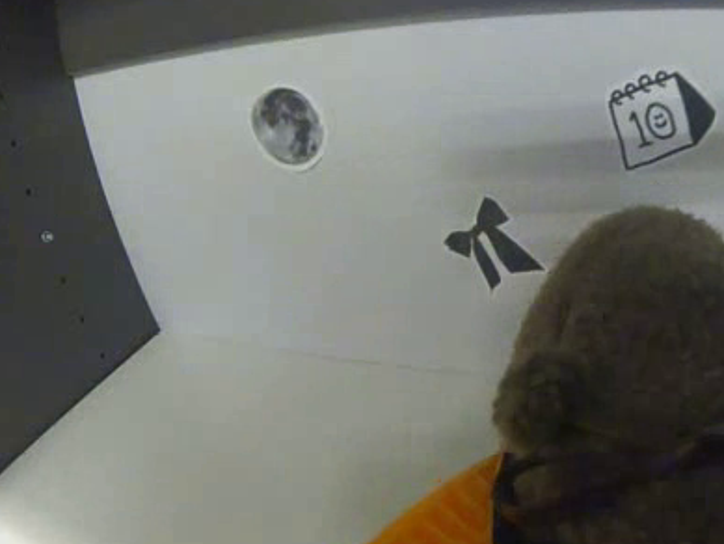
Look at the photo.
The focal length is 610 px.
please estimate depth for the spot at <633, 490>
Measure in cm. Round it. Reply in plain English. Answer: The estimated depth of the spot at <633, 490> from the camera is 10 cm.
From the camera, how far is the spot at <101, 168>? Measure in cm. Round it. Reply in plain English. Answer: The range from the camera to the spot at <101, 168> is 36 cm.
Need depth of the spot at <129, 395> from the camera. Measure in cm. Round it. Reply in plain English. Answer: Seen from the camera, the spot at <129, 395> lies at a depth of 35 cm.
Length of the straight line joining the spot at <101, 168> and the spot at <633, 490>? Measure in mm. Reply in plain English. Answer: Measured point to point, the spot at <101, 168> and the spot at <633, 490> are 359 mm apart.
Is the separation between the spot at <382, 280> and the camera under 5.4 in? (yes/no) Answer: no
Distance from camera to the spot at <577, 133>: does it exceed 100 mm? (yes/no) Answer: yes
